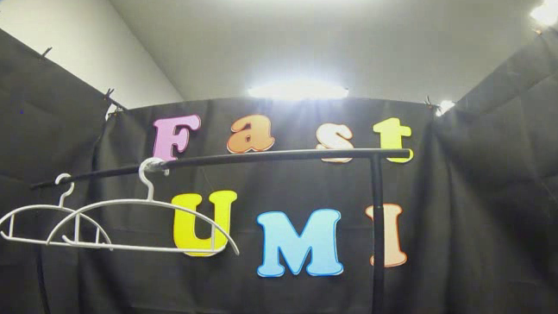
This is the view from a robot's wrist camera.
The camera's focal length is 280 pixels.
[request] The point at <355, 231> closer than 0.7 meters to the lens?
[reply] no
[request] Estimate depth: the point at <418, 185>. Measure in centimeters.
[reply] 107.5 centimeters
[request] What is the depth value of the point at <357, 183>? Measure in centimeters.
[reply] 111.2 centimeters
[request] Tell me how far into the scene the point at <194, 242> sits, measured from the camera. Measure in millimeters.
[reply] 1010 millimeters
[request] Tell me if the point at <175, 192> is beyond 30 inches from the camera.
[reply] yes
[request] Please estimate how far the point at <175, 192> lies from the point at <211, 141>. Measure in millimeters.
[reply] 327 millimeters
